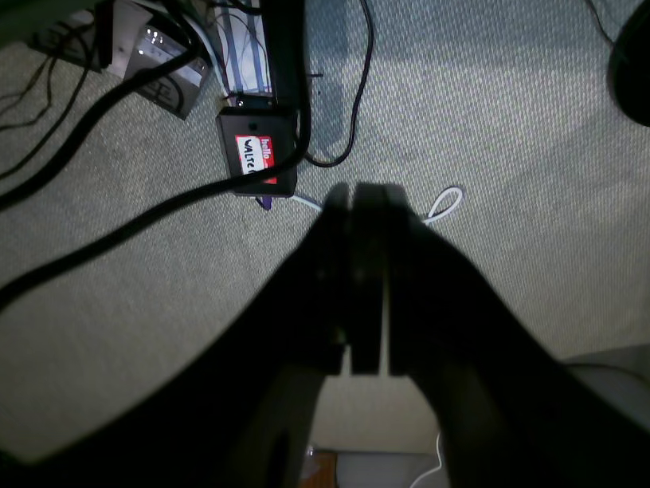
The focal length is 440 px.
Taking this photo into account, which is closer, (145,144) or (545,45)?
(545,45)

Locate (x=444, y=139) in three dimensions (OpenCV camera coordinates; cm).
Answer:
(17.2, -14.9, 61.5)

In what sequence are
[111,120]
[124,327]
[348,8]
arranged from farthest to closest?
1. [124,327]
2. [111,120]
3. [348,8]

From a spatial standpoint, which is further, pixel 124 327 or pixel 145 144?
pixel 124 327

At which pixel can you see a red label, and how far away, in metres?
[258,153], 0.604 metres

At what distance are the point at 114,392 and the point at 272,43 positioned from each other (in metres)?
0.920

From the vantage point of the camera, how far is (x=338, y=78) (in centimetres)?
57.5

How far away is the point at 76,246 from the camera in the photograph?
2.628 ft

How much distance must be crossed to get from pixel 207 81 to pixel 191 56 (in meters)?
0.038

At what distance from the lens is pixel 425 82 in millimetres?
567

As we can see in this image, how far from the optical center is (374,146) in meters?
0.631

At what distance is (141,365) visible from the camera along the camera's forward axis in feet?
3.320

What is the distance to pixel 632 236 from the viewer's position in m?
0.697

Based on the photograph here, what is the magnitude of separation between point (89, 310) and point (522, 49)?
877 millimetres

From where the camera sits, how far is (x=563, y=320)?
838mm

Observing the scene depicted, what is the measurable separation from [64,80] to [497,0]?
1.811 ft

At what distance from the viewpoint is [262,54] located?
0.531m

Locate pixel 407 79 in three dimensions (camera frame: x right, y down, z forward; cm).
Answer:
(10.9, -21.5, 56.8)
